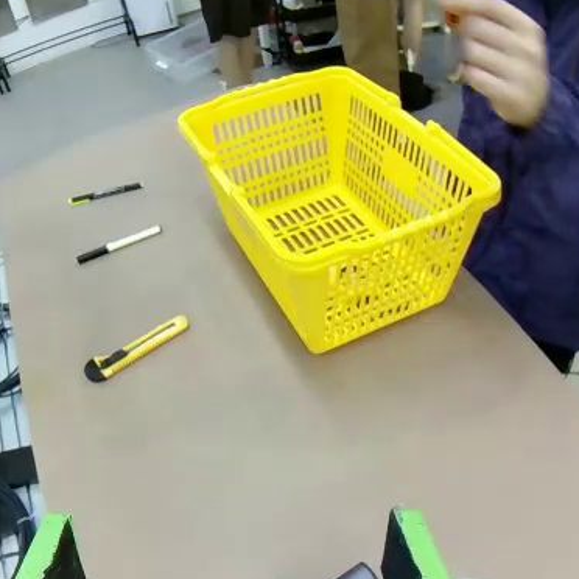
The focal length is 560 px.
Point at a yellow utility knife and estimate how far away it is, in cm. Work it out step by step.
Pixel: (103, 366)
Opposite edges: (86, 376), (188, 325)
Size in pixels = sqrt((188 - 86)^2 + (376 - 325)^2) = 114 px
Actual size: about 14.3 cm
Distance = focal length * actual size / size in pixels = 560 * 14.3 / 114 = 70.2 cm
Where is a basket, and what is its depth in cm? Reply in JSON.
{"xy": [352, 203], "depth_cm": 80.3}
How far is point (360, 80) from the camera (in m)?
0.692
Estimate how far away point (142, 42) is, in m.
3.757
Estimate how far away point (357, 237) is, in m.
0.764
